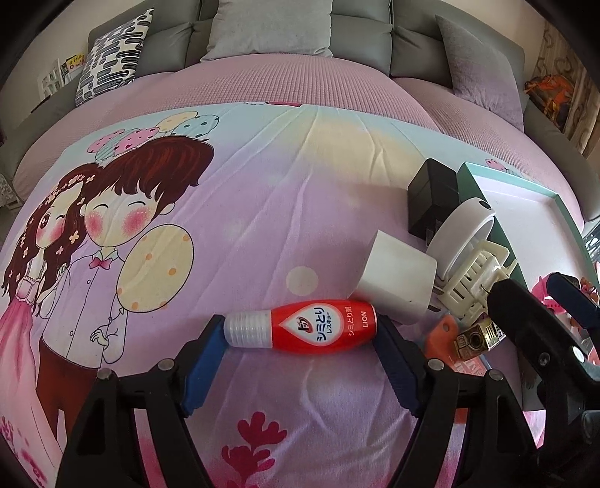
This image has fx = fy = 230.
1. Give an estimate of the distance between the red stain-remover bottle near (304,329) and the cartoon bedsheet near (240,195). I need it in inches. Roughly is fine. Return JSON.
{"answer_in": 4}
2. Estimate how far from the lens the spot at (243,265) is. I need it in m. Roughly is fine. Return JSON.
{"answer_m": 0.14}
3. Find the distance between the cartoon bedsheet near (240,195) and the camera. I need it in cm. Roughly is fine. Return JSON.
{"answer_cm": 16}
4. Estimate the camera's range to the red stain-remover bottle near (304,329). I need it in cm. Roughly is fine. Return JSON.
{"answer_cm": 10}
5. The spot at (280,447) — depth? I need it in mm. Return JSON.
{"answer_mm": 84}
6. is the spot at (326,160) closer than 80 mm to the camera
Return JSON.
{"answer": false}
